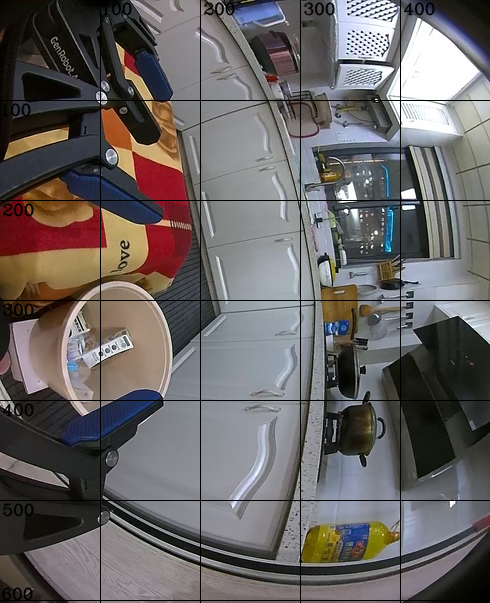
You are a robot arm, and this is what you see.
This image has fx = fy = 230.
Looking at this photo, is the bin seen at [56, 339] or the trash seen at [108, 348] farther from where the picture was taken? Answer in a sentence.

The trash is further.

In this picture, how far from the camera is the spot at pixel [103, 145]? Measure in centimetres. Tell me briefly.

Around 6.6 centimetres.

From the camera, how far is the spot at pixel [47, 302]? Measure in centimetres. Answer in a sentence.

I'd estimate 33.0 centimetres.

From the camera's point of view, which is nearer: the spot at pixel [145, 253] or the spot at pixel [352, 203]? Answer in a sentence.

The spot at pixel [145, 253] is in front.

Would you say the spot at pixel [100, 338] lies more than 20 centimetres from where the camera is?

Yes.

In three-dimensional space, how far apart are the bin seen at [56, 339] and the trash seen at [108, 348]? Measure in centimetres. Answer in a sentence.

I'd say 17.0 centimetres.

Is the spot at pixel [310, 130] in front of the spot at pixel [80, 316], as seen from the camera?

No.

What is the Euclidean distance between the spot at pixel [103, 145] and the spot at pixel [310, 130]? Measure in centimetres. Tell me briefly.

Around 210.7 centimetres.

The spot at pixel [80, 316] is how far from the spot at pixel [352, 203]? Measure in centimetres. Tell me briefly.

Straight line: 208.1 centimetres.

